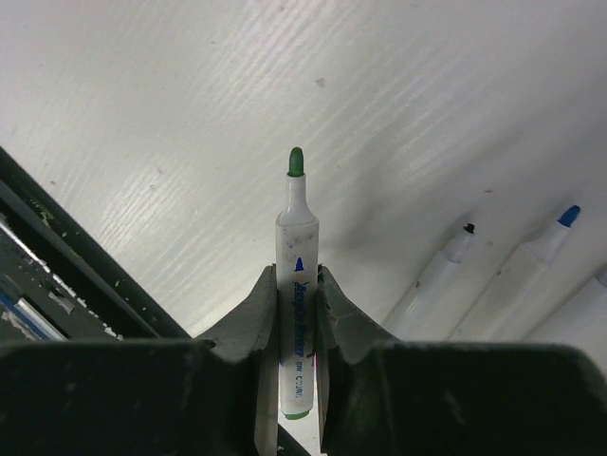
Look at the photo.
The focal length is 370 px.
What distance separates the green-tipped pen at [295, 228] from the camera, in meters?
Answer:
I'd estimate 0.107 m.
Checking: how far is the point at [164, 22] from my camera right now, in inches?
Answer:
The camera is 5.4 in from the point at [164, 22].
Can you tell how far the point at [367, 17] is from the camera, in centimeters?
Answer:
11.7 cm or so.
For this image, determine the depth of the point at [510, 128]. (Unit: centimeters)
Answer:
The camera is 11.7 cm from the point at [510, 128].
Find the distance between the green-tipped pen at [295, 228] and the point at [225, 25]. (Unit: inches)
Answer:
Around 3.2 in, point to point.
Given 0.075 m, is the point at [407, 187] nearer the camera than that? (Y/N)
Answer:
N
